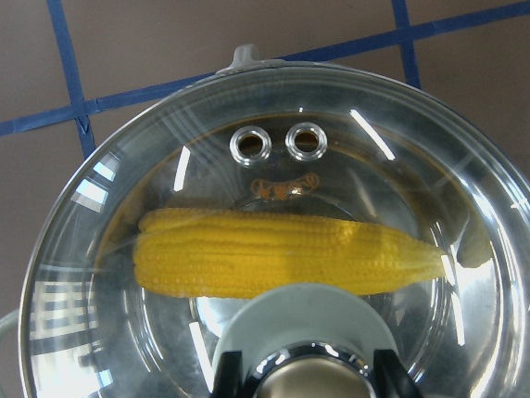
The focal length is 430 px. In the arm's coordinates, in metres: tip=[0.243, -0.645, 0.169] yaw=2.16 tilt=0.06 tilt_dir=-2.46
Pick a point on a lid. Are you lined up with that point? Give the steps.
Lid: pixel (278, 115)
Going straight down, the gripper lands at: (307, 373)
Gap right in the picture ~ -0.009 m
Gap up in the picture ~ 0.103 m
Picture right, in the arm's axes = (cos(yaw), sin(yaw)) = (cos(2.16), sin(2.16)) = (-0.556, 0.831)
Picture up, in the arm's axes = (-sin(yaw), cos(yaw)) = (-0.831, -0.556)
Move = gap right * picture right + gap up * picture up = -0.009 * (-0.556, 0.831) + 0.103 * (-0.831, -0.556) = (-0.081, -0.065) m
Target = tip + move = (0.243, -0.645) + (-0.081, -0.065) = (0.162, -0.710) m
Distance to move = sqrt((-0.081)**2 + (-0.065)**2) = 0.104 m
Lined up (within 0.02 m)? 0.104 >= 0.02, so no
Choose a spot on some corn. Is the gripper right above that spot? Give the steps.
Corn: pixel (194, 252)
Going straight down, the gripper lands at: (307, 373)
Gap right in the picture ~ -0.055 m
Gap up in the picture ~ 0.038 m
Picture right, in the arm's axes = (cos(yaw), sin(yaw)) = (cos(2.16), sin(2.16)) = (-0.556, 0.831)
Picture up, in the arm's axes = (-sin(yaw), cos(yaw)) = (-0.831, -0.556)
Move = gap right * picture right + gap up * picture up = -0.055 * (-0.556, 0.831) + 0.038 * (-0.831, -0.556) = (-0.001, -0.067) m
Target = tip + move = (0.243, -0.645) + (-0.001, -0.067) = (0.242, -0.712) m
Distance to move = sqrt((-0.001)**2 + (-0.067)**2) = 0.067 m
Lined up (within 0.02 m)? 0.067 >= 0.02, so no
